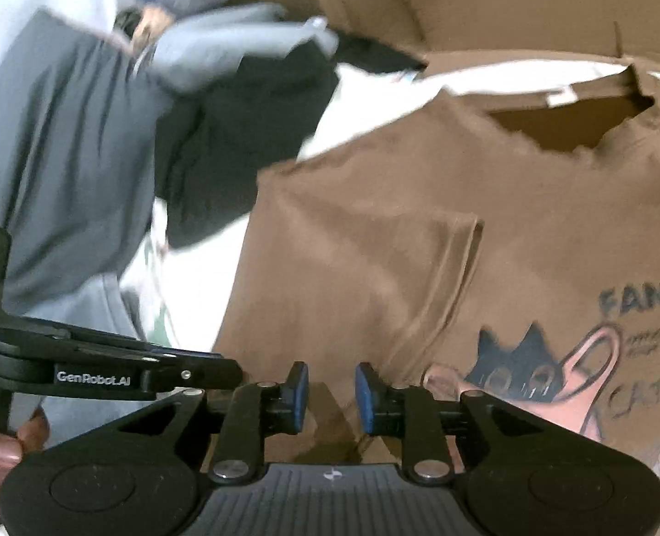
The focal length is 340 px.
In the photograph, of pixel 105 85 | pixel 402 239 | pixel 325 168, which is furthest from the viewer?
pixel 105 85

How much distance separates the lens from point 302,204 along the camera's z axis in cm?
25.6

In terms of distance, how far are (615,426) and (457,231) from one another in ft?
0.426

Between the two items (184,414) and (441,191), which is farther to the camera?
(441,191)

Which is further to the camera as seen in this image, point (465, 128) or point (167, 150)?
point (167, 150)

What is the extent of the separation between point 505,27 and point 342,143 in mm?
303

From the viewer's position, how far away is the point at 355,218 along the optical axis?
225mm

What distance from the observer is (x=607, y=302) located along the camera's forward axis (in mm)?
117

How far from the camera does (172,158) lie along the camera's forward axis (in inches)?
17.11

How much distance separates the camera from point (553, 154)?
0.173 metres

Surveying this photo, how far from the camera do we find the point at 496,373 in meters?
0.128

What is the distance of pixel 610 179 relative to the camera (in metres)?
0.140

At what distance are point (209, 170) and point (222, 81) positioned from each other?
0.376ft

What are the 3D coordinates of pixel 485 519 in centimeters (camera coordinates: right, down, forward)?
(2.4, 3.9, 3.8)

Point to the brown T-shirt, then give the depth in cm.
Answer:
(545, 198), 16.1 cm

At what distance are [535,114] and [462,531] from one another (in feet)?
0.835

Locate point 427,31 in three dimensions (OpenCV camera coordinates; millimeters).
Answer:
(134, -342, 386)

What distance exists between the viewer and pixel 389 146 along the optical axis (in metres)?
0.249
